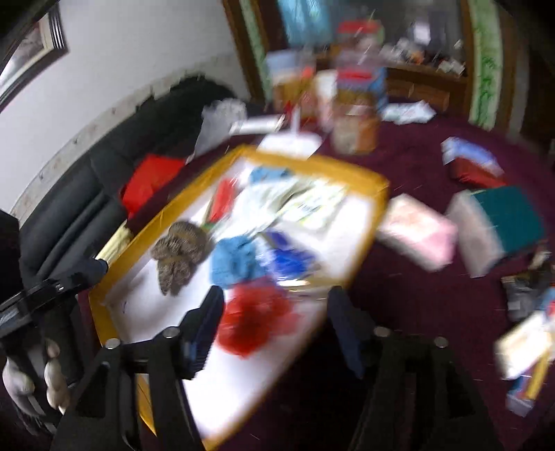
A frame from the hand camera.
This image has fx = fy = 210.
**Question:** Checking: how far is the surface at (227,98) from my camera right now?
**Answer:** 1217 mm.

**Question:** Does the surface at (342,189) fall at a range of less than 500 mm from the camera?
**Answer:** Yes.

**Question:** Estimate the camera's range to the surface at (174,94).
**Answer:** 992 mm.

**Question:** how far the surface at (342,189) from the surface at (281,346)
**Answer:** 179 mm.

